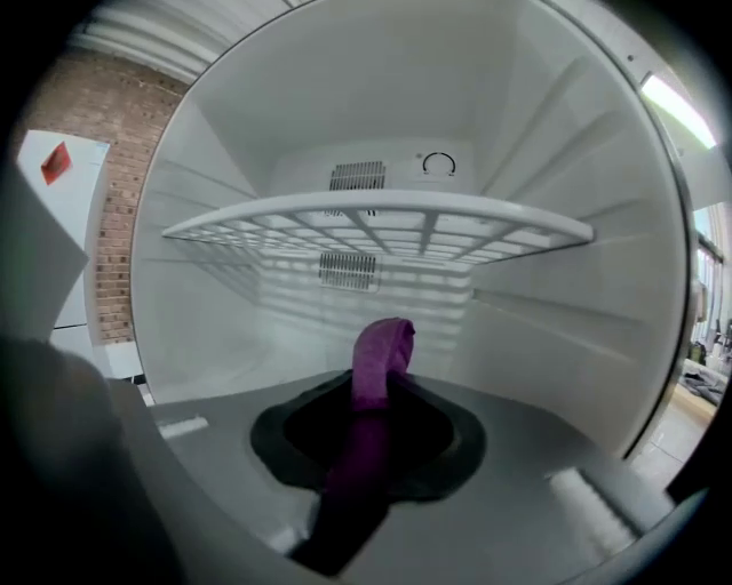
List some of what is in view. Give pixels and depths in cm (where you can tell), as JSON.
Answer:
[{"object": "cloth", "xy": [381, 360], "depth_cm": 10.0}, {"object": "wire shelf", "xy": [378, 224]}]

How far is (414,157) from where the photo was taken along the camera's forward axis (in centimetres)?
19.9

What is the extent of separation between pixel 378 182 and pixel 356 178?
0.034 meters

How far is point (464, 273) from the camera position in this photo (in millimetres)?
202

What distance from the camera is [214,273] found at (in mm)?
210

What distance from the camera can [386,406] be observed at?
91 millimetres

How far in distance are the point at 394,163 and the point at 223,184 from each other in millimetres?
250

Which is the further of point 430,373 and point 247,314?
point 247,314

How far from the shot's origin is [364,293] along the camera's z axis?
243mm

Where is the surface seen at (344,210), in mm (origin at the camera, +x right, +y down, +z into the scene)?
(-12, -40, 83)

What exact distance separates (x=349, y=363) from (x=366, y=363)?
6.61 inches

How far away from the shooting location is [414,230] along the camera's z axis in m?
0.098

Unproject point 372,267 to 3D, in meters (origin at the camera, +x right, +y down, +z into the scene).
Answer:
(0.005, -0.030, 0.239)

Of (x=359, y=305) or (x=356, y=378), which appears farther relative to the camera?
(x=359, y=305)

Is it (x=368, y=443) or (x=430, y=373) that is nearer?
(x=368, y=443)

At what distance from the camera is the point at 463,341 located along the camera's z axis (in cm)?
18.2

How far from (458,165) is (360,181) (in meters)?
0.133

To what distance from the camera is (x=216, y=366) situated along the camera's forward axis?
211mm
